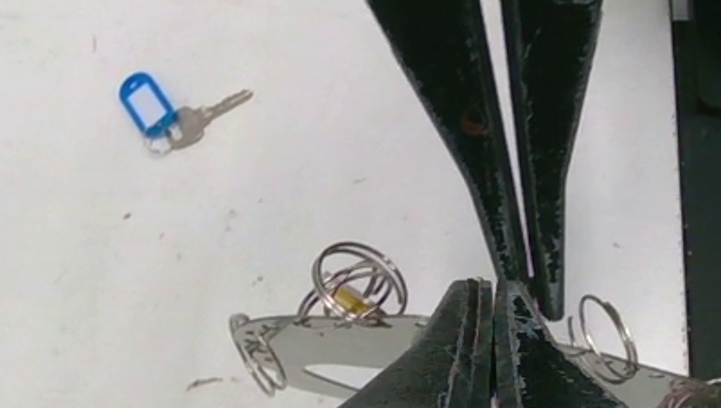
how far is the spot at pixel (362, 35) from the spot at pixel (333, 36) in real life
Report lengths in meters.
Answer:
around 0.017 meters
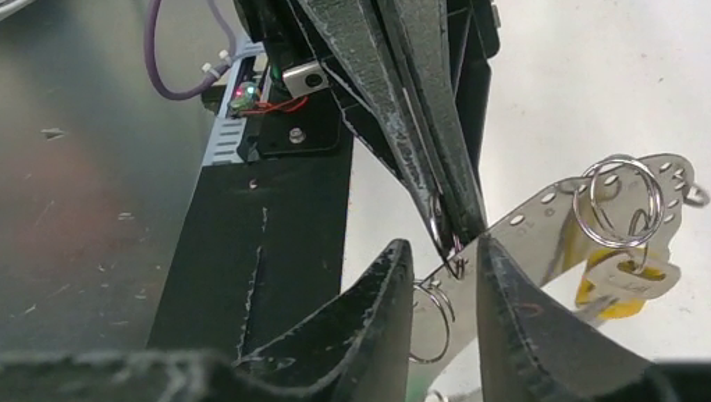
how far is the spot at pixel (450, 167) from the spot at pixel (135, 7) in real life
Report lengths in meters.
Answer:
around 0.647 meters
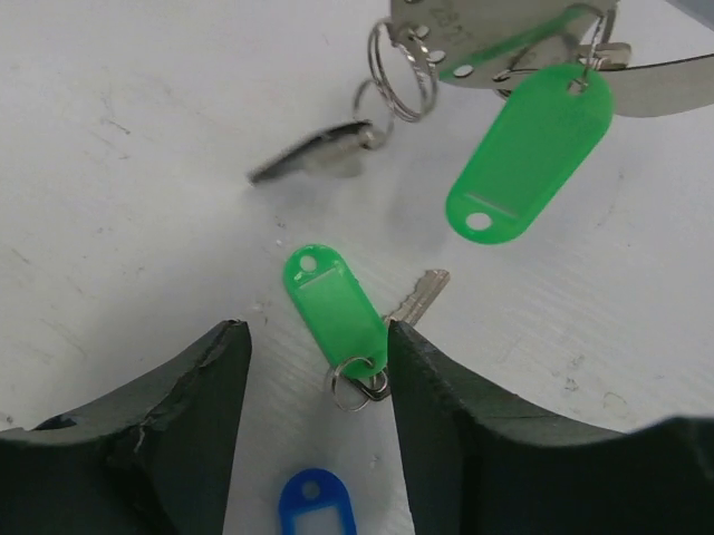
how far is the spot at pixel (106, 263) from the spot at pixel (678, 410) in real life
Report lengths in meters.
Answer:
around 0.199 meters
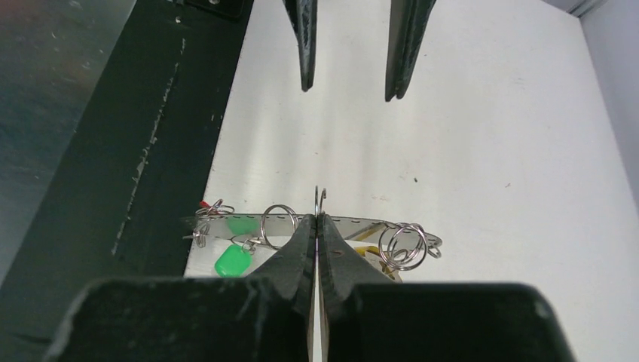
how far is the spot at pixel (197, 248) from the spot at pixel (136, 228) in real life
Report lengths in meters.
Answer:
around 0.057 meters
